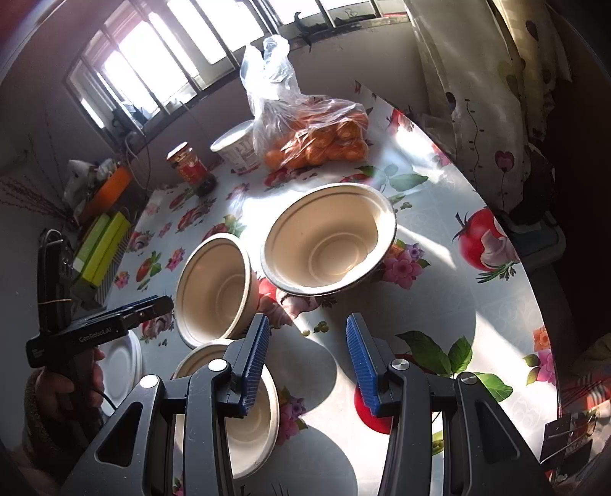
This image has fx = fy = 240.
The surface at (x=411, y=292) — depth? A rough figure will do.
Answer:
8 inches
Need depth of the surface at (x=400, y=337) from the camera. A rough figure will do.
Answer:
7 inches
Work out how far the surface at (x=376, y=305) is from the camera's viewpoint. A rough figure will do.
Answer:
8 inches
